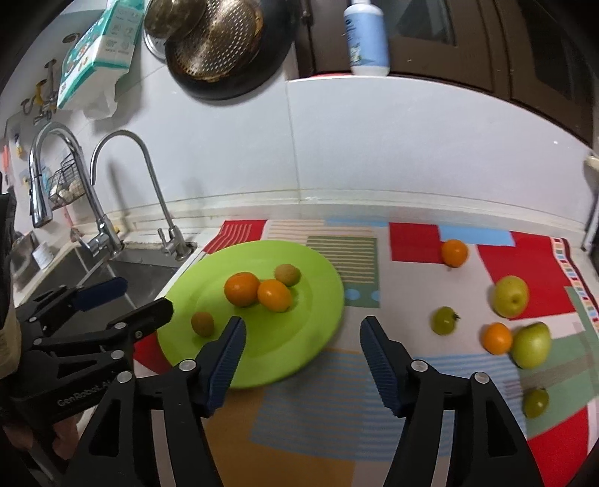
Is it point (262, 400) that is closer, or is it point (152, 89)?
point (262, 400)

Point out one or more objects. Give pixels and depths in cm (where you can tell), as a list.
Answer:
- green apple (532,345)
- small green fruit (444,320): 19.1 cm
- lime green plate (285,337): 21.8 cm
- yellow-green apple (510,296)

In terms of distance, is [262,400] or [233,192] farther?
[233,192]

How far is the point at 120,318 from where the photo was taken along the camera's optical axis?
10.1cm

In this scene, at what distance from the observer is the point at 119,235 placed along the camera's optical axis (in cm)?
52.2

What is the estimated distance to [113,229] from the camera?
1.468 feet

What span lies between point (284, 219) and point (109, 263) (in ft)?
1.562

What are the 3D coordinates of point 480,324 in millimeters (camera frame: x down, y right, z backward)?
(76, 202, -196)

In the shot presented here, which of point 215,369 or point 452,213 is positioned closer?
point 215,369

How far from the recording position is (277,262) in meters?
0.311

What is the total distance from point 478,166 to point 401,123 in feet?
0.502

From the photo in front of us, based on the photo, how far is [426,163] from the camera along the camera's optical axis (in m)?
0.306

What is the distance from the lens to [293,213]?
1.305 ft

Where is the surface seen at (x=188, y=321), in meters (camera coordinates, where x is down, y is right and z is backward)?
(0.076, -0.135, -0.240)

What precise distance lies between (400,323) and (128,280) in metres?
0.487

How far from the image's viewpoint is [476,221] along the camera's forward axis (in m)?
0.318

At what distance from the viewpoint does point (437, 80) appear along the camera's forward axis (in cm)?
25.8

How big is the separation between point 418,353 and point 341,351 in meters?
0.077
